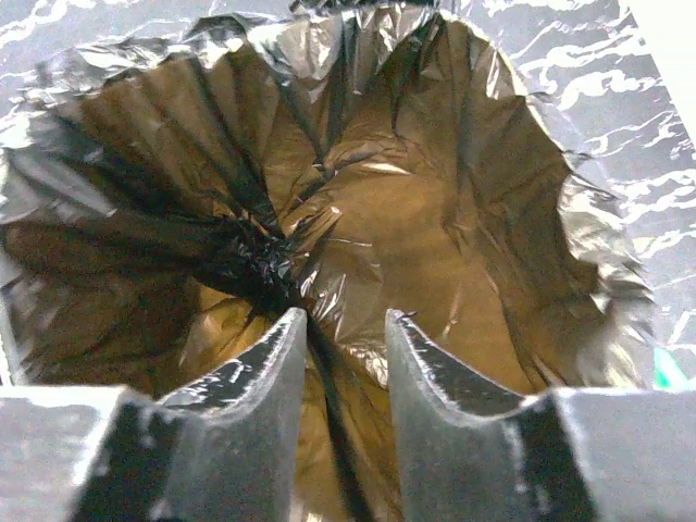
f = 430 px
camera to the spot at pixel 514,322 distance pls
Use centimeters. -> Estimated at 22.5cm.
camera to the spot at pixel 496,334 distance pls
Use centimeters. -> That's 24.1cm.
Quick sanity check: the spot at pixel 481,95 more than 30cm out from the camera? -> nope
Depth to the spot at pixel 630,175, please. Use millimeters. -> Estimated at 433mm.
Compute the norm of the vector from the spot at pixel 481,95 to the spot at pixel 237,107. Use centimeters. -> Around 10.8cm, point to point.
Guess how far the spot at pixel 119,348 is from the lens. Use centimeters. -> Roughly 20.4cm from the viewpoint.
